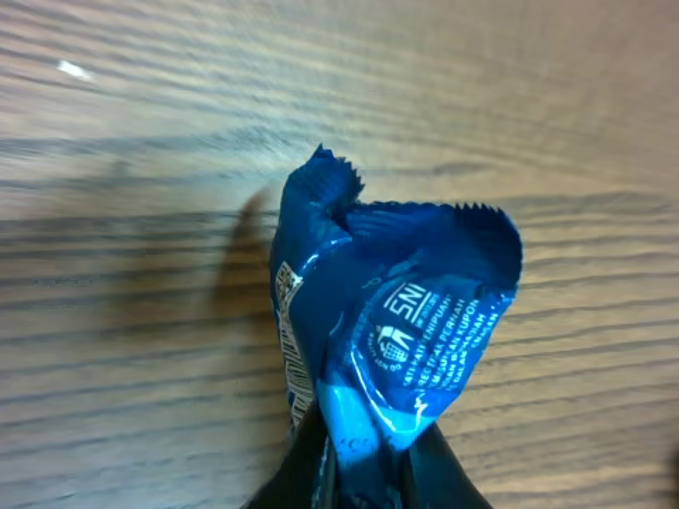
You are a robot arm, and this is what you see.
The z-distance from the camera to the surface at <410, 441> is 6.9 cm.
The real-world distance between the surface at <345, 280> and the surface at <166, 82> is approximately 9.7 cm.
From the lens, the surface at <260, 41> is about 14.5 cm away.
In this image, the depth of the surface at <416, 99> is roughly 16.2 cm.
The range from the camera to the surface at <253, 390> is 14.3 cm.
